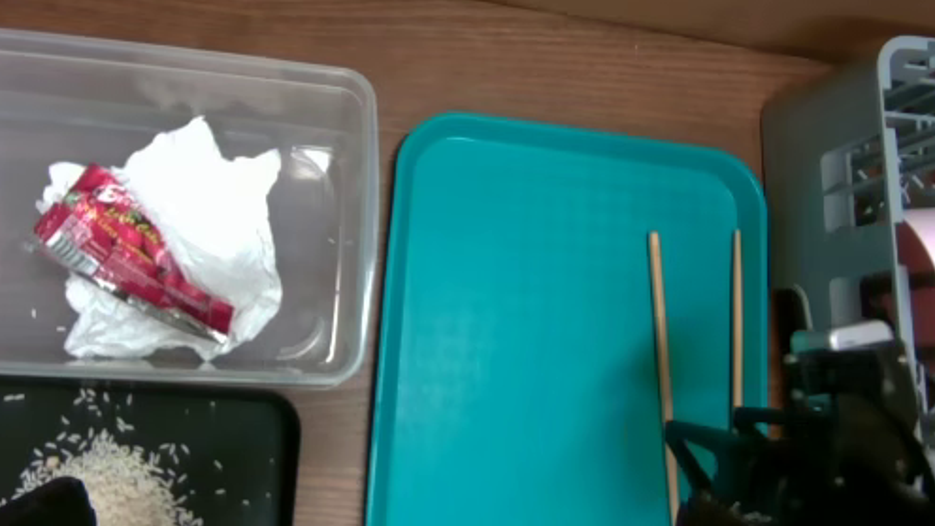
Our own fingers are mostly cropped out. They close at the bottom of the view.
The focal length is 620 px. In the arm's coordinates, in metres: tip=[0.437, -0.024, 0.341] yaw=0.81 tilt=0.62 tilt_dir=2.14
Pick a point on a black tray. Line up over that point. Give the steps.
Black tray: at (238, 425)
Where the gripper would land: (301, 412)
Offset right in the picture ≈ -0.043 m
Offset up in the picture ≈ -0.009 m
Picture right, in the arm's axes = (cos(yaw), sin(yaw)) = (cos(0.81), sin(0.81)) = (0.689, 0.724)
Picture up, in the arm's axes = (-sin(yaw), cos(yaw)) = (-0.724, 0.689)
Move = offset right × picture right + offset up × picture up = -0.043 × (0.689, 0.724) + (-0.009) × (-0.724, 0.689) = (-0.023, -0.037) m
Goal = tip + move = (0.437, -0.024) + (-0.023, -0.037) = (0.414, -0.061) m
Distance to move = √((-0.023)² + (-0.037)²) = 0.044 m
Already lined up (within 0.02 m)? 0.044 ≥ 0.02, so no
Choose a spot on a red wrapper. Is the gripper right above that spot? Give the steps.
Red wrapper: at (95, 230)
Where the gripper would land: (301, 412)
Offset right in the picture ≈ -0.132 m
Offset up in the picture ≈ 0.111 m
Picture right, in the arm's axes = (cos(yaw), sin(yaw)) = (cos(0.81), sin(0.81)) = (0.689, 0.724)
Picture up, in the arm's axes = (-sin(yaw), cos(yaw)) = (-0.724, 0.689)
Move = offset right × picture right + offset up × picture up = -0.132 × (0.689, 0.724) + 0.111 × (-0.724, 0.689) = (-0.171, -0.019) m
Goal = tip + move = (0.437, -0.024) + (-0.171, -0.019) = (0.266, -0.043) m
Distance to move = √((-0.171)² + (-0.019)²) = 0.172 m
Lined up (within 0.02 m)? 0.172 ≥ 0.02, so no
